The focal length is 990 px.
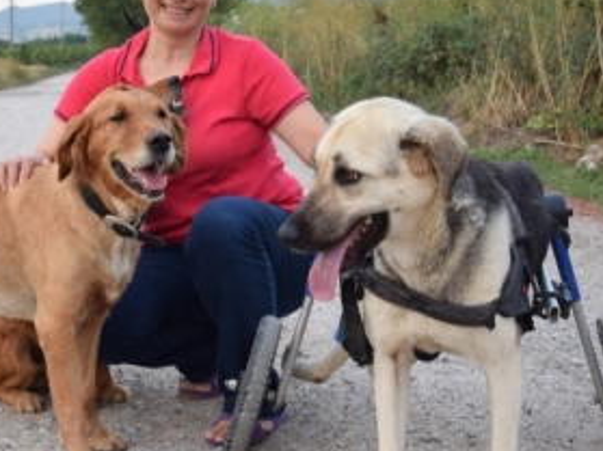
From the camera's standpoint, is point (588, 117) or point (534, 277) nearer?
point (534, 277)

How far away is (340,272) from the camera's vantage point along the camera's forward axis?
2910mm

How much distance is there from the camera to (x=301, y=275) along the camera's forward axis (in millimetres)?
4149

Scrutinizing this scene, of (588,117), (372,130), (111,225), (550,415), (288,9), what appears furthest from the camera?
(288,9)

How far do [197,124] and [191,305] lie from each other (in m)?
0.73

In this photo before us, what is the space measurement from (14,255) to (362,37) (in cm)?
1278

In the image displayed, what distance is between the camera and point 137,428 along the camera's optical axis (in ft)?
13.0

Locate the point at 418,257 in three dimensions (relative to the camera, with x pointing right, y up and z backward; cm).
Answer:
(33, -9, -296)

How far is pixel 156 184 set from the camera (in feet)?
11.3

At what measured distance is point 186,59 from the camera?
3981 mm

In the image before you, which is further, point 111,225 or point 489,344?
point 111,225

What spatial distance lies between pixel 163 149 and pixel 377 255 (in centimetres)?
84

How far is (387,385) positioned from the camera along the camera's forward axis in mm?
3022

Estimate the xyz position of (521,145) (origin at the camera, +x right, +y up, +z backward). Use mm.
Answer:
(2324, 870, -11103)

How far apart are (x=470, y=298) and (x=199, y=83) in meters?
1.53

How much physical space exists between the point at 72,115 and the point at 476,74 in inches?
360

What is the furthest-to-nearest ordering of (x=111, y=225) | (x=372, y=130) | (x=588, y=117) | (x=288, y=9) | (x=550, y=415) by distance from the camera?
(x=288, y=9)
(x=588, y=117)
(x=550, y=415)
(x=111, y=225)
(x=372, y=130)

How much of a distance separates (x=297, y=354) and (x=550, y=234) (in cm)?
95

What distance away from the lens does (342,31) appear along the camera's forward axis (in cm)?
1629

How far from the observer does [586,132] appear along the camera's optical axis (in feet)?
34.4

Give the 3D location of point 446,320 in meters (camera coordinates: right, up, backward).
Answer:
(0.39, -0.26, -2.88)

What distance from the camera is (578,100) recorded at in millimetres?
10674

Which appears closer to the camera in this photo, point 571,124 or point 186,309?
point 186,309
